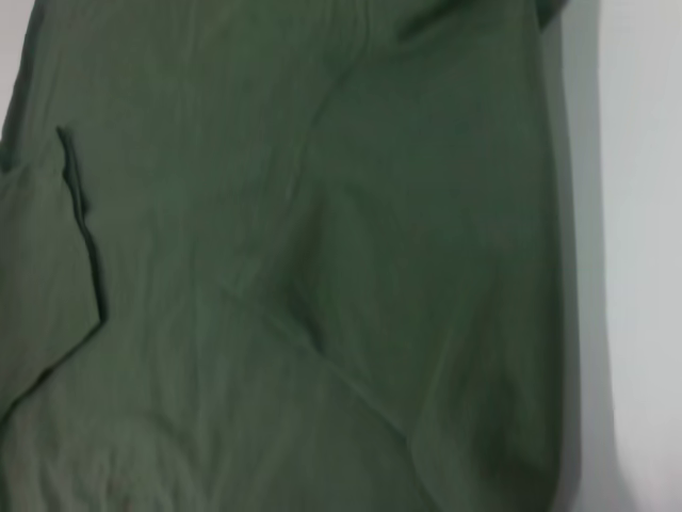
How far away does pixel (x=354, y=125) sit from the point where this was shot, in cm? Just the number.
28
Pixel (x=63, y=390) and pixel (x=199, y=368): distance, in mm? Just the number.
133
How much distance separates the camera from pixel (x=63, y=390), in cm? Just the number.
40
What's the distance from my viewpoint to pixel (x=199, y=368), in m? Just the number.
0.32
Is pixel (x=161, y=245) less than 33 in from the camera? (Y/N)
Y
